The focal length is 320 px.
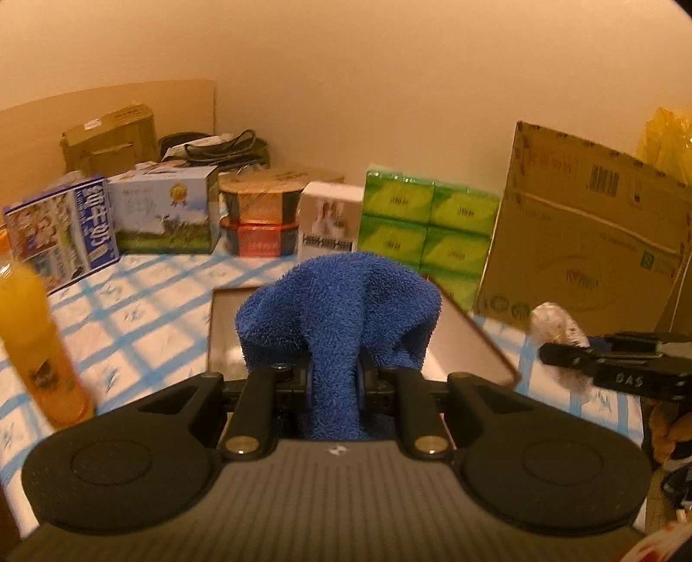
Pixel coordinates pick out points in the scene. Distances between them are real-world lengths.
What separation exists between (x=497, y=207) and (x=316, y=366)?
550 millimetres

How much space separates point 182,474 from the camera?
4.7 centimetres

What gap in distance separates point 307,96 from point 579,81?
1.074 metres

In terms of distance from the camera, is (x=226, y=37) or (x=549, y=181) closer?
(x=549, y=181)

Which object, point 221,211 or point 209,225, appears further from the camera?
point 221,211

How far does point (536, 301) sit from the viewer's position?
0.539 metres

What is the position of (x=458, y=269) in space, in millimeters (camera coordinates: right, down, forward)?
(241, -7, 608)

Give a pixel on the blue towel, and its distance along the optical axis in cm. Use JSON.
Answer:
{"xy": [337, 311], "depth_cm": 13.2}

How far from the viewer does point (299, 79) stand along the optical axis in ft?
4.032

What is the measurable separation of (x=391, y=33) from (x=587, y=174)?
92.4cm

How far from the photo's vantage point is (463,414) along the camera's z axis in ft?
0.250

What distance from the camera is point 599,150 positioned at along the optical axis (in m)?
0.371

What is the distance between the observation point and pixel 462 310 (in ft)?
1.422

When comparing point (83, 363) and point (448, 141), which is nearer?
point (83, 363)

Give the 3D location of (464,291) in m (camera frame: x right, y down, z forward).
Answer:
(0.260, 0.038, 0.620)

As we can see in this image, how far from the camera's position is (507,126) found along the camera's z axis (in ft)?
2.838

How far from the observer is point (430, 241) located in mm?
603

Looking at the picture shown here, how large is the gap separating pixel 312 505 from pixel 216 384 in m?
0.057
